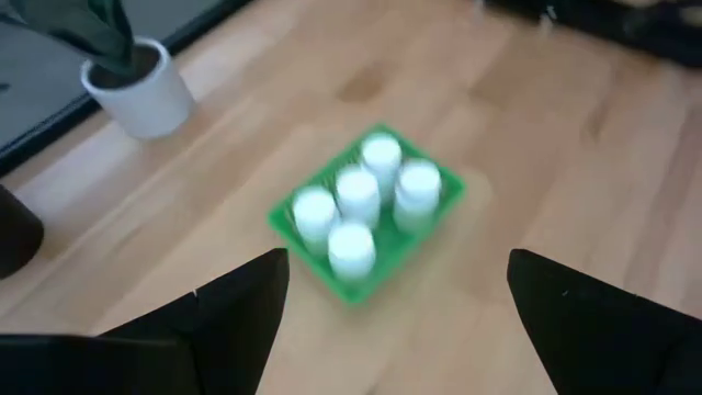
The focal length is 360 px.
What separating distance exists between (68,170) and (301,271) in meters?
0.313

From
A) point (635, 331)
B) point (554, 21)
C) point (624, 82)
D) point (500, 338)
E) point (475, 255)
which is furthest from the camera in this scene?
point (554, 21)

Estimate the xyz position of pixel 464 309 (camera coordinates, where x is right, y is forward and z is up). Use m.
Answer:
(0.100, 0.320, -0.098)

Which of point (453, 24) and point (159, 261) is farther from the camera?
point (453, 24)

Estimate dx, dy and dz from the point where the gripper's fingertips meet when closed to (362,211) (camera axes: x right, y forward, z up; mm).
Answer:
(-3, 196, 11)

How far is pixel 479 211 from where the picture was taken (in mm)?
372

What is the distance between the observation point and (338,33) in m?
0.530

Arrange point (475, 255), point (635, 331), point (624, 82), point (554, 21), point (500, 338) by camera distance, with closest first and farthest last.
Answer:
point (635, 331) < point (500, 338) < point (475, 255) < point (624, 82) < point (554, 21)

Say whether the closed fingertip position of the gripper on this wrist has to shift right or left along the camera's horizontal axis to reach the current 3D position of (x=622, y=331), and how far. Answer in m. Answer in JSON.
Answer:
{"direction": "right", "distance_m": 0.038}

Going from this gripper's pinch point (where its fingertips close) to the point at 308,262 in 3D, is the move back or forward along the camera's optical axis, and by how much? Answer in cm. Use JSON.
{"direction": "forward", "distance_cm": 17.8}

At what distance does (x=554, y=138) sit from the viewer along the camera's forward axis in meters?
0.417

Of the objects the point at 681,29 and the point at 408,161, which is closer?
the point at 408,161

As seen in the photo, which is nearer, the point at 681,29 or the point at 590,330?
the point at 590,330

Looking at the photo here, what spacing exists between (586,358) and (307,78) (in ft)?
1.540

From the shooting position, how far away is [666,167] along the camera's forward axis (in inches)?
15.45

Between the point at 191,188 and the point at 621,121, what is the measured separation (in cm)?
51.5

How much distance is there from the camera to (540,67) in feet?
1.571

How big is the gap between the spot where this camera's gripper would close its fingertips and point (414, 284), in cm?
23.6

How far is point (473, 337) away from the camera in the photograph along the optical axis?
30.8 centimetres

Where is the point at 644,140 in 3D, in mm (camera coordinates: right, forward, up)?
(340, 412, 71)

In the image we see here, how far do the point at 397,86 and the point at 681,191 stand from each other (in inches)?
13.35

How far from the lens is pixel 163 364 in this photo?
0.051 meters

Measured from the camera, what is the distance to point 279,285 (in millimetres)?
96

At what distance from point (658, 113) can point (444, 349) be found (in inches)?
15.68

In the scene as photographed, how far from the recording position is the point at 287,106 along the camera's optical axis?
45.7cm

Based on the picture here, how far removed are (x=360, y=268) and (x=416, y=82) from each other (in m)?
0.297

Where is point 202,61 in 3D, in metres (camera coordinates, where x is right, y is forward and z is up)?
(-0.219, 0.507, 0.201)
